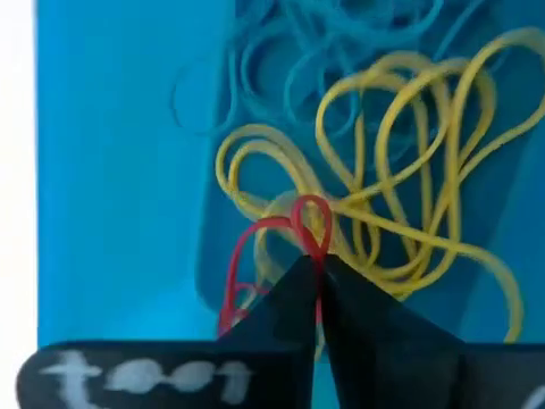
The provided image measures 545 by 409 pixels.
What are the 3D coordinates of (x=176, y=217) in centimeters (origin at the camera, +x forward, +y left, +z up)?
(16.3, 4.2, -0.6)

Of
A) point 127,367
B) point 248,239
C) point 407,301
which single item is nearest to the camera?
point 127,367

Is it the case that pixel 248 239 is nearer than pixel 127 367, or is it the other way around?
pixel 127 367

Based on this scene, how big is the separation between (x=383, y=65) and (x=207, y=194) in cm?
8.4

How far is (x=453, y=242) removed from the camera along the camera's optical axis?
0.110 m

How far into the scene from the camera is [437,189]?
4.41 inches

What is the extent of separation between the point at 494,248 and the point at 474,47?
0.200 ft

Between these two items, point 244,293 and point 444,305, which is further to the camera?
point 244,293

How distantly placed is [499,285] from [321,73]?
0.089 metres

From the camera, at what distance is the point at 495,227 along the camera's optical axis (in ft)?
0.365

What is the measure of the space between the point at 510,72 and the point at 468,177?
0.104 ft

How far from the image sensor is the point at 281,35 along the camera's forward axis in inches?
4.92

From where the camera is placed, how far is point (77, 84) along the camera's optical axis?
17.3 cm

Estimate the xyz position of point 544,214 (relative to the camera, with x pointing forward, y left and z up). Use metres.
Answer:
(0.106, -0.082, -0.003)

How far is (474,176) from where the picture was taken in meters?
0.110

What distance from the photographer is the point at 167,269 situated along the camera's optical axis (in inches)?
6.69

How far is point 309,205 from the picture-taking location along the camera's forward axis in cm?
12.8
